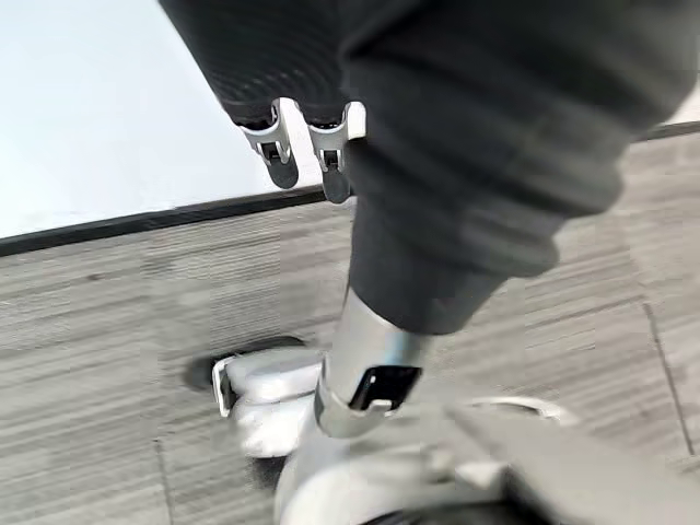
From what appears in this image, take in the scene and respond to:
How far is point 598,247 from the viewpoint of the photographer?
2.335 feet

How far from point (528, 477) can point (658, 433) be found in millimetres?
795

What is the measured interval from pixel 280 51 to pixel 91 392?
0.663 m

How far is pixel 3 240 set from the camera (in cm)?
53.4

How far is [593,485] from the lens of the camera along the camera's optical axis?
0.115 meters

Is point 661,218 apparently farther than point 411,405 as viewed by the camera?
Yes

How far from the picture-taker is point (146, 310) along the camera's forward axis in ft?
1.900

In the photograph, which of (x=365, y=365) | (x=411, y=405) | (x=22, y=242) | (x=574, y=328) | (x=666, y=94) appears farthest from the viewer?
(x=574, y=328)

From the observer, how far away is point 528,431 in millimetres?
142

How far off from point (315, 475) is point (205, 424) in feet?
1.654

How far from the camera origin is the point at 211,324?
58.8 centimetres

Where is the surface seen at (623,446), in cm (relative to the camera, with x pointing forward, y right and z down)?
(65.3, 51.1, 31.6)

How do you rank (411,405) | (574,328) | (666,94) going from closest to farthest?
(666,94), (411,405), (574,328)

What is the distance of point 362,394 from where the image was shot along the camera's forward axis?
9.6 centimetres

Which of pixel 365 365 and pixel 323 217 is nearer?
pixel 365 365

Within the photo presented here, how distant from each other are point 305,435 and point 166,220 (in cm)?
55.9

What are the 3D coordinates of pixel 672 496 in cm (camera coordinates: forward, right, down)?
(11.3, 10.6, 7.2)

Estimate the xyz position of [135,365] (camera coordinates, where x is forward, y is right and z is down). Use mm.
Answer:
(564, -367, 138)

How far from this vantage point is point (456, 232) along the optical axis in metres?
0.070

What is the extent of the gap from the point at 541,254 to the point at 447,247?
0.023m

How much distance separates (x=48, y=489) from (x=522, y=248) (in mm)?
756

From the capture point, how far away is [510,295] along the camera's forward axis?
67.1 centimetres

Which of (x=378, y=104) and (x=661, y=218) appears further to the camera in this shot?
(x=661, y=218)
